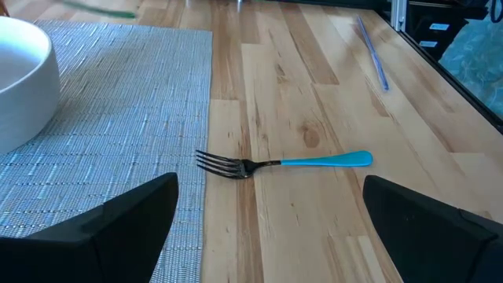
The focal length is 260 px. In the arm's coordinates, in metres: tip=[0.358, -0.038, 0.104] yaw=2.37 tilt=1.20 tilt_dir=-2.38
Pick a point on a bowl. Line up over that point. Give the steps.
Bowl: at (30, 86)
Where the gripper would land: (254, 278)
Gap right in the image ≈ -0.175 m
Gap up in the image ≈ 0.099 m
Image right, in the arm's axes = (cos(yaw), sin(yaw)) = (cos(2.37), sin(2.37)) = (-0.717, 0.697)
Image up, in the arm's axes = (-sin(yaw), cos(yaw)) = (-0.697, -0.717)
Move = gap right * image right + gap up * image up = -0.175 * (-0.717, 0.697) + 0.099 * (-0.697, -0.717) = (0.056, -0.193) m
Target = tip + move = (0.358, -0.038) + (0.056, -0.193) = (0.414, -0.231) m
Length of the move = sqrt(0.056^2 + (-0.193)^2) = 0.201 m
Lined up to begin with (within 0.02 m)? 0.201 >= 0.02, so no
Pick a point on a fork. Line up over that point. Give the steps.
Fork: at (233, 168)
Where the gripper would land: (254, 278)
Gap right in the image ≈ -0.021 m
Gap up in the image ≈ 0.091 m
Image right, in the arm's axes = (cos(yaw), sin(yaw)) = (cos(2.37), sin(2.37)) = (-0.717, 0.697)
Image up, in the arm's axes = (-sin(yaw), cos(yaw)) = (-0.697, -0.717)
Move = gap right * image right + gap up * image up = -0.021 * (-0.717, 0.697) + 0.091 * (-0.697, -0.717) = (-0.048, -0.080) m
Target = tip + move = (0.358, -0.038) + (-0.048, -0.080) = (0.310, -0.118) m
Length of the move = sqrt((-0.048)^2 + (-0.080)^2) = 0.093 m
Lined up to begin with (within 0.02 m)? 0.093 >= 0.02, so no
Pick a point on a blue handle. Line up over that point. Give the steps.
Blue handle: at (358, 158)
Where the gripper would land: (254, 278)
Gap right in the image ≈ 0.106 m
Gap up in the image ≈ 0.115 m
Image right, in the arm's axes = (cos(yaw), sin(yaw)) = (cos(2.37), sin(2.37)) = (-0.717, 0.697)
Image up, in the arm's axes = (-sin(yaw), cos(yaw)) = (-0.697, -0.717)
Move = gap right * image right + gap up * image up = 0.106 * (-0.717, 0.697) + 0.115 * (-0.697, -0.717) = (-0.156, -0.009) m
Target = tip + move = (0.358, -0.038) + (-0.156, -0.009) = (0.202, -0.047) m
Length of the move = sqrt((-0.156)^2 + (-0.009)^2) = 0.156 m
Lined up to begin with (within 0.02 m)? 0.156 >= 0.02, so no
